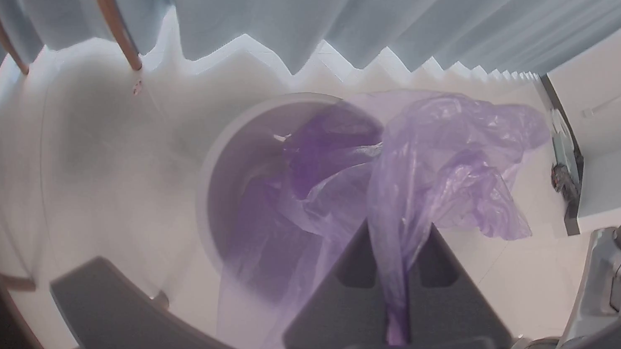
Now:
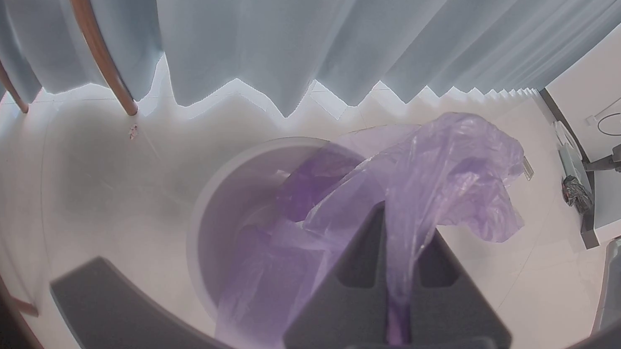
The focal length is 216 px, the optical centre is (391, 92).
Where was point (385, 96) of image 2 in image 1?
[391, 64]
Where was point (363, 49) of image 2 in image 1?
[376, 13]
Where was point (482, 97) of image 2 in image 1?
[485, 76]
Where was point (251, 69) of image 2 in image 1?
[261, 25]
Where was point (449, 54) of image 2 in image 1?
[459, 28]
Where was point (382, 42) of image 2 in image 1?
[396, 7]
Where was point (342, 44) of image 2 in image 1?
[356, 7]
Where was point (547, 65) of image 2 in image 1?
[552, 52]
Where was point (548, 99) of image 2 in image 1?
[548, 86]
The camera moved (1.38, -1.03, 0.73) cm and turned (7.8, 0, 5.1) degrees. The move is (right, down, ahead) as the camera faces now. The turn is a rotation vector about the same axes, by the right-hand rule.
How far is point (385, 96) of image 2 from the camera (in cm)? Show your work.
In image 1: (391, 64)
Lens distortion: small
Corrected for the turn = (391, 64) rotated by (-7.8, 0, -5.1) degrees = (390, 94)
Shift in x = 390 - 385 = 5 px, too small to triangulate
Depth by eye ~ 70.4 cm
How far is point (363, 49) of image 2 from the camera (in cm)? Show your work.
In image 1: (376, 13)
Lens distortion: small
Corrected for the turn = (376, 13) rotated by (-7.8, 0, -5.1) degrees = (371, 46)
Shift in x = 371 - 363 = 8 px, too small to triangulate
Depth by eye ~ 38.4 cm
